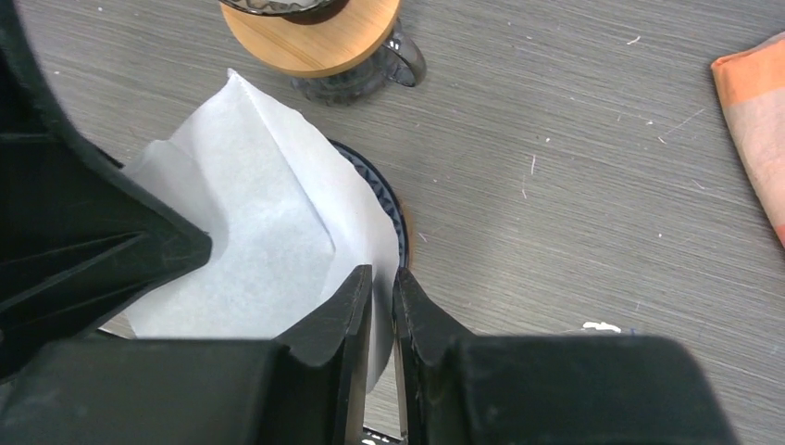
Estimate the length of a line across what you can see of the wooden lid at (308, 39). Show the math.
True span ≈ 9.4 cm
Opposite edges: (239, 41), (385, 37)
Apparent span = sqrt((385 - 239)^2 + (41 - 37)^2) = 146 px
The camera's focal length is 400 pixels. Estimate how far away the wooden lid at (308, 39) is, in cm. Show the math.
Depth = focal length * true span / apparent span = 400 * 9.4 / 146 = 25.8 cm
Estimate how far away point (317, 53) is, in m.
0.252
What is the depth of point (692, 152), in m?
0.337
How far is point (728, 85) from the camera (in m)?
0.320
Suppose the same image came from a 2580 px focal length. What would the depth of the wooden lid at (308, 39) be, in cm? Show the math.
Depth = focal length * true span / apparent span = 2580 * 9.4 / 146 = 166.1 cm
